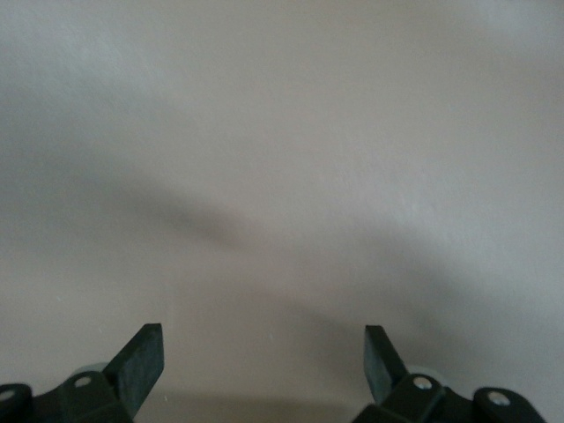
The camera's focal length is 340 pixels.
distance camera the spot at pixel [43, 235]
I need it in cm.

27.0cm.

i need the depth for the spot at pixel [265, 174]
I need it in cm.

28.1cm.

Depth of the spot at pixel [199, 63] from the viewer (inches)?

10.3in.

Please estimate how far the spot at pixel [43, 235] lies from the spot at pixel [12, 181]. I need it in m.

0.046m.

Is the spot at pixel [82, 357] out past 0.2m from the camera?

Yes.

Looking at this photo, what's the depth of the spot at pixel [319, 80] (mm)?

274mm.

